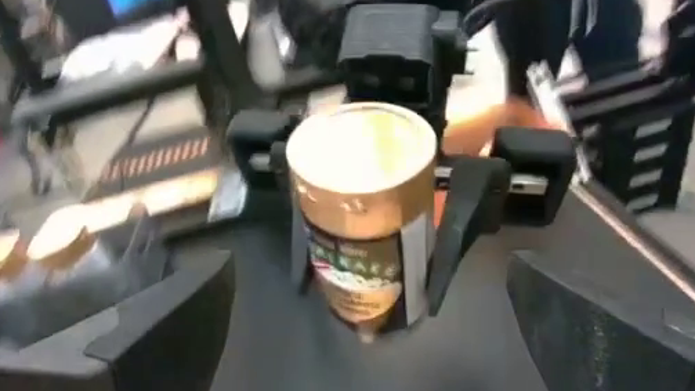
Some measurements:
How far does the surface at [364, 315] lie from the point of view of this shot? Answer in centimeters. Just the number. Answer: 19.1
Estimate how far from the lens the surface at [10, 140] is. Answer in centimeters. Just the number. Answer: 280.4
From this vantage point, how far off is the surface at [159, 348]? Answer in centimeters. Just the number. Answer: 6.9
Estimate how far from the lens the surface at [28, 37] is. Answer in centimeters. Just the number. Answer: 85.2
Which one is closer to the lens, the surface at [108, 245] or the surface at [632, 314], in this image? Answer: surface at [632, 314]
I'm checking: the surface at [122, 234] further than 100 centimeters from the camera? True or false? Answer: false
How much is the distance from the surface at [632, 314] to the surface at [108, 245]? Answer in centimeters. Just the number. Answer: 52.7
